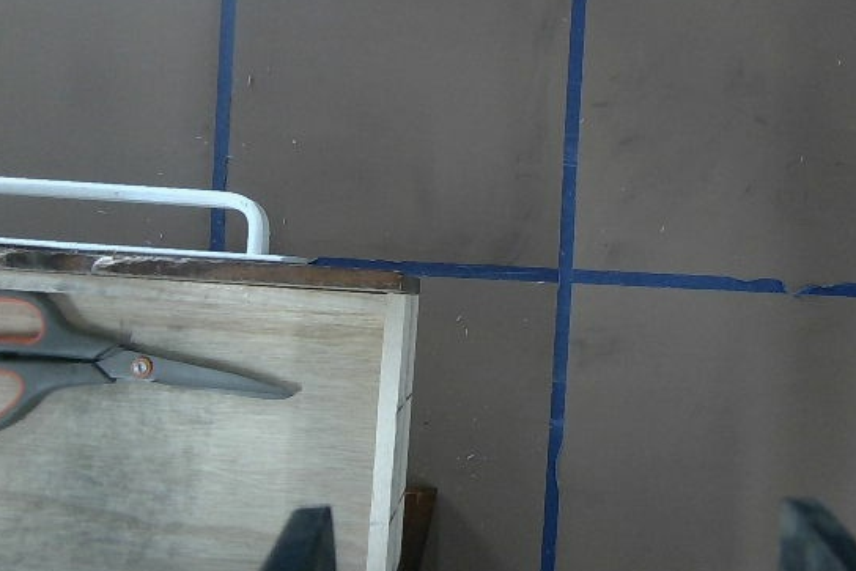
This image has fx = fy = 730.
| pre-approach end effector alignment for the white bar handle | left by 0.266 m, up by 0.072 m |
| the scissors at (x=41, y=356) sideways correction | left by 0.255 m |
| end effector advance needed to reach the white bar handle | 0.216 m |
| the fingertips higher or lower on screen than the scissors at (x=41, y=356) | lower |
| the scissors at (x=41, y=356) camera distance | 0.386 m |
